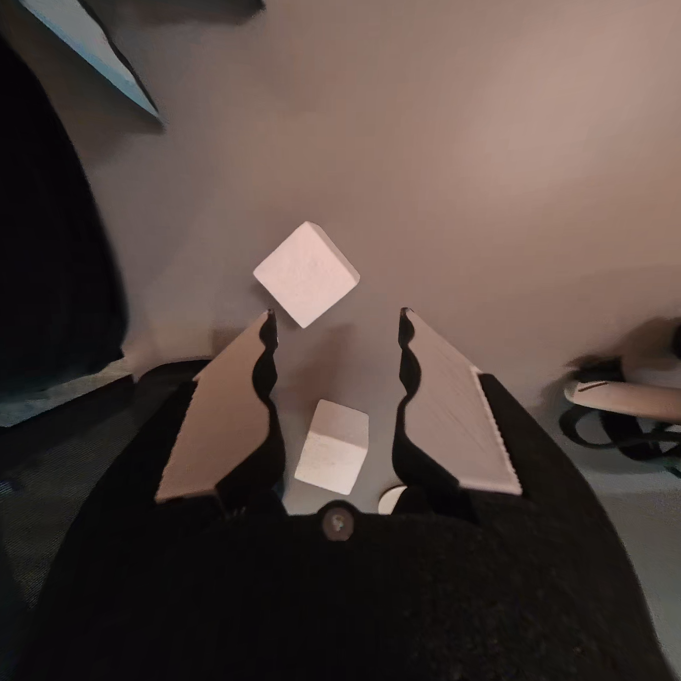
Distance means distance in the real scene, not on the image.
Between the spot at pixel (267, 590) and the spot at pixel (337, 101), how far is it? A rough figure will do. Reply in plain English.
Best guess: 10 in.
I want to know how far the spot at pixel (443, 69) is from the camera. A rough figure will do. Reply in plain English.
Estimated at 7 in.
For this image, is the camera closer to the spot at pixel (267, 590) or not, when compared with the spot at pixel (379, 481)? Write 1 for yes and 0 for no.
1
The spot at pixel (305, 494) or the spot at pixel (615, 200), which one's closer? Reply in plain English.
The spot at pixel (615, 200) is the nearer one.
Estimate depth: the spot at pixel (64, 439). A rough figure will do. Reply in plain English.
Somewhere near 10 in.
What depth does the camera see the spot at pixel (337, 101) at? A rough figure will do. Reply in plain English.
About 7 in from the camera.
Using depth, how far is the spot at pixel (379, 481) from the spot at pixel (305, 494)? A rough figure will do. Reply in plain English.
The distance is about 3 in.
